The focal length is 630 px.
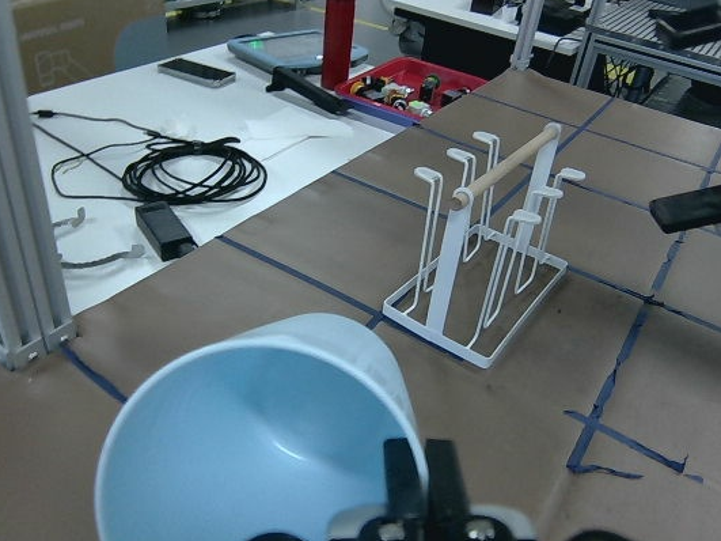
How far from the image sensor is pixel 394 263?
0.77 metres

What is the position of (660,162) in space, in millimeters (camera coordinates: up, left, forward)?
(190, -529, 1091)

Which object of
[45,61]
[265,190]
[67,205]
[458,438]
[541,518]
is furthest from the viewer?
[45,61]

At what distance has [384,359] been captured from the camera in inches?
7.39

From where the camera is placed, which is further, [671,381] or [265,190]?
[265,190]

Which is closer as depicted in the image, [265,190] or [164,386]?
[164,386]

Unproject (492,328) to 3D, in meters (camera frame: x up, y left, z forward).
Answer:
(-0.063, -0.144, 0.688)

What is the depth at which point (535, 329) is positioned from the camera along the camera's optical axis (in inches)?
27.42

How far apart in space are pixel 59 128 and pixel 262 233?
576 millimetres

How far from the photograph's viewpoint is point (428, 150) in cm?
103.8

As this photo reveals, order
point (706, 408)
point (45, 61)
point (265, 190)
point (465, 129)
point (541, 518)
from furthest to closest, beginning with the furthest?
point (45, 61) > point (465, 129) > point (265, 190) > point (706, 408) > point (541, 518)

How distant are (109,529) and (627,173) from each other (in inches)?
41.17

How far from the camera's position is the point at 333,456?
0.21m

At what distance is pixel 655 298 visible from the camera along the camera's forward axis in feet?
2.50

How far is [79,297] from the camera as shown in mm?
781

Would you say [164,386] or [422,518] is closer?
[422,518]

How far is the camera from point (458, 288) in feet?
2.43

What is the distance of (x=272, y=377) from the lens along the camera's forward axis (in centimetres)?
21.6

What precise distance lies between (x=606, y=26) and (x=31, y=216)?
180.6cm

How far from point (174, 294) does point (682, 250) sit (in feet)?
2.20

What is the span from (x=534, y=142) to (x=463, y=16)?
1518 millimetres

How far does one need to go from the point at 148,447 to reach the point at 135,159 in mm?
978

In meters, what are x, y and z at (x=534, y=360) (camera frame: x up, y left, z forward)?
(-0.094, -0.182, 0.656)
